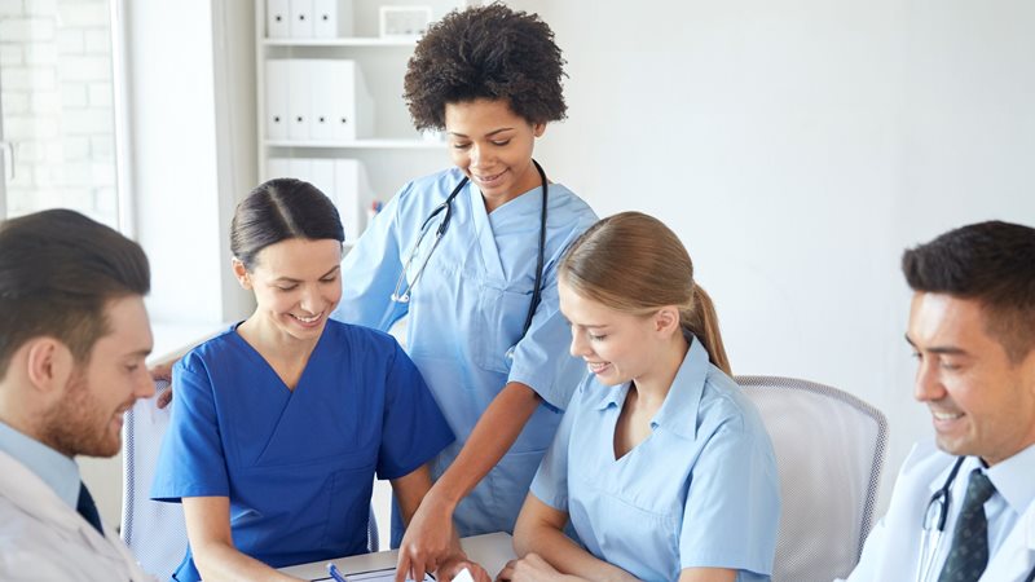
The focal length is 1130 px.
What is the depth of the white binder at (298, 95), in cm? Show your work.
Endpoints: (300, 59), (300, 141)
Actual span ≈ 27.4 cm
Apparent span = 141 − 59 = 82 px
Depth = focal length × actual span / apparent span = 1130 × 27.4 / 82 = 377.6 cm
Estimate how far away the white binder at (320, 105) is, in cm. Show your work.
Endpoints: (318, 59), (322, 141)
Actual span ≈ 27.2 cm
Apparent span = √((322 − 318)² + (141 − 59)²) = 82 px
Depth = focal length × actual span / apparent span = 1130 × 27.2 / 82 = 374.8 cm
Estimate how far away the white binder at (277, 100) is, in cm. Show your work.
Endpoints: (277, 59), (277, 141)
Actual span ≈ 27.2 cm
Apparent span = 141 − 59 = 82 px
Depth = focal length × actual span / apparent span = 1130 × 27.2 / 82 = 374.8 cm
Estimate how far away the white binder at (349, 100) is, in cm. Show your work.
Endpoints: (349, 60), (353, 141)
Actual span ≈ 26.7 cm
Apparent span = √((353 − 349)² + (141 − 60)²) = 81 px
Depth = focal length × actual span / apparent span = 1130 × 26.7 / 81 = 372.5 cm
